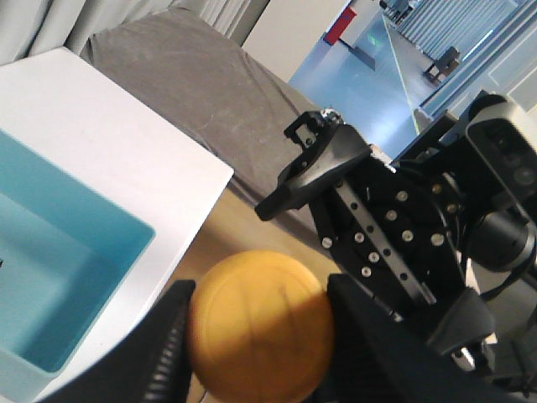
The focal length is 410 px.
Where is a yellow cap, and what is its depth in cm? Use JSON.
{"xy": [260, 336], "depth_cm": 9.2}
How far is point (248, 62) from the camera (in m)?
1.525
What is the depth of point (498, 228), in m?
0.233
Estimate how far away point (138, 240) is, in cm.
59.0
